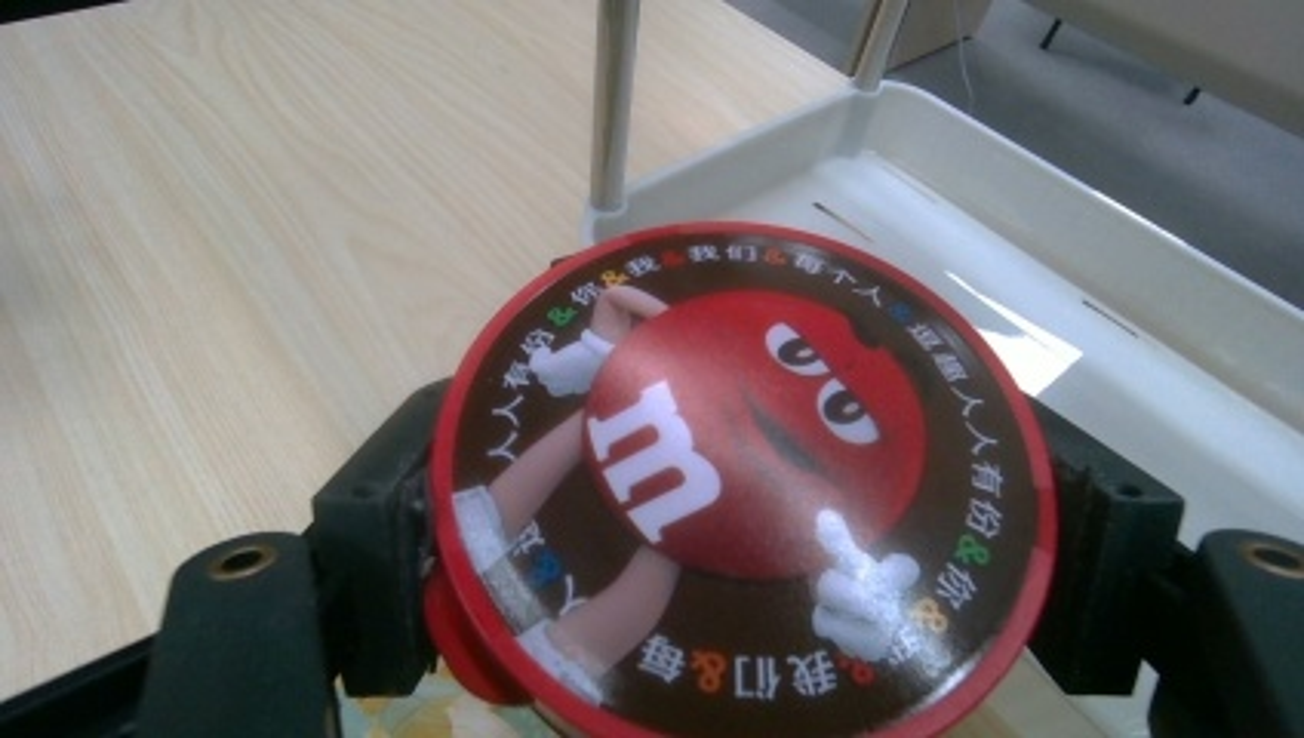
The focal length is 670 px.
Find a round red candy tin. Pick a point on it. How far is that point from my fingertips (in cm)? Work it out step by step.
Where the fingertips would meet: pixel (703, 407), depth ≈ 11.2 cm
Round red candy tin: pixel (739, 468), depth ≈ 7.3 cm
Ahead = object depth − fingertip depth = 7.3 − 11.2 = -3.9 cm
Right of the fingertips ≈ 0.1 cm
Down from the fingertips ≈ 0.4 cm
Distance = √(ahead² + right² + down²) = √((-3.9)² + 0.1² + 0.4²) = 3.9 cm
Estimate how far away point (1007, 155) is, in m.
0.299
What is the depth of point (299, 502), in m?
0.247
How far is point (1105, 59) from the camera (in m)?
1.706
